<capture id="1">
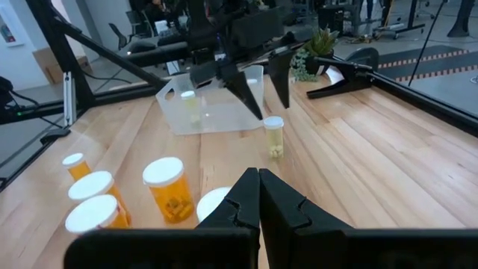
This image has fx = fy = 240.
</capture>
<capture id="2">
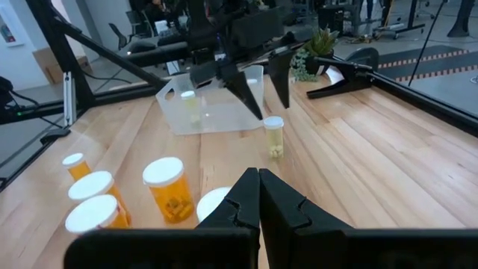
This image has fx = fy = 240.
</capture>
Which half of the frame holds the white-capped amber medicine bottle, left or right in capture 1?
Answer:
left
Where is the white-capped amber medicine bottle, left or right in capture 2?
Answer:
left
